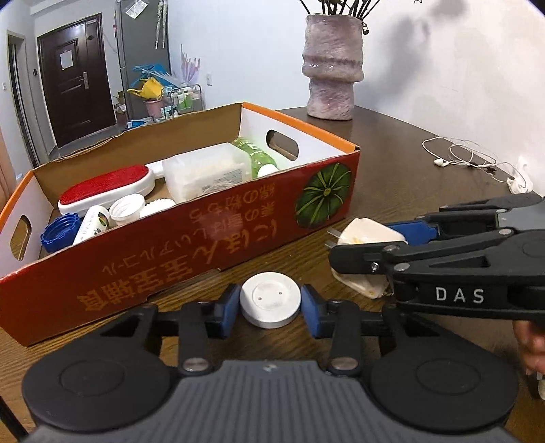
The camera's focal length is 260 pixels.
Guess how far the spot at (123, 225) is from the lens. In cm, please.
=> roughly 12.1 cm
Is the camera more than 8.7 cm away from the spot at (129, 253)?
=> yes
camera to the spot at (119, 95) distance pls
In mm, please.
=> roughly 3063 mm
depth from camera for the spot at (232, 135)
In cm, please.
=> roughly 36.4 cm
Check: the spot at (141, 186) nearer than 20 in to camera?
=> yes
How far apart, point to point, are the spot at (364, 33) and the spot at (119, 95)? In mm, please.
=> roughly 4039 mm
